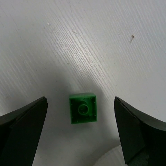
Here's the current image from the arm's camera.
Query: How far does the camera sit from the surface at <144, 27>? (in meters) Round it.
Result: 0.18 m
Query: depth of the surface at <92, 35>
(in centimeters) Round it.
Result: 17 cm
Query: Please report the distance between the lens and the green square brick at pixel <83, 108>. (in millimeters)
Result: 162 mm
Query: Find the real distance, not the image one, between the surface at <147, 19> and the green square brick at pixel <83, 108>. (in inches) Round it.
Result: 6 in
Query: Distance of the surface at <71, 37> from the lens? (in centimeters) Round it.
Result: 17 cm
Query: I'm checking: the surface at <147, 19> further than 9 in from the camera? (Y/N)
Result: N
